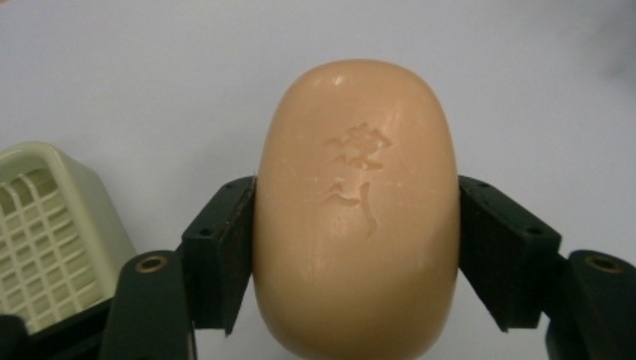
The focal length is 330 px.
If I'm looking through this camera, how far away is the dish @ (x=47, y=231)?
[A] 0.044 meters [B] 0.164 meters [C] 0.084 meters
[B]
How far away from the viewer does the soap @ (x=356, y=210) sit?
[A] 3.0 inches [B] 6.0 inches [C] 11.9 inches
[A]
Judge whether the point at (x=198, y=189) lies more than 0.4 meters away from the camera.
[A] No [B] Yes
[A]
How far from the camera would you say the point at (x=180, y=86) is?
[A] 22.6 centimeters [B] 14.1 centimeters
[A]
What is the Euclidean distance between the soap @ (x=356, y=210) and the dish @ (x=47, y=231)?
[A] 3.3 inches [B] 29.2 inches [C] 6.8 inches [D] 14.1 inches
[C]
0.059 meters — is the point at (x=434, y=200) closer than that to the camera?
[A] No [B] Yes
[A]
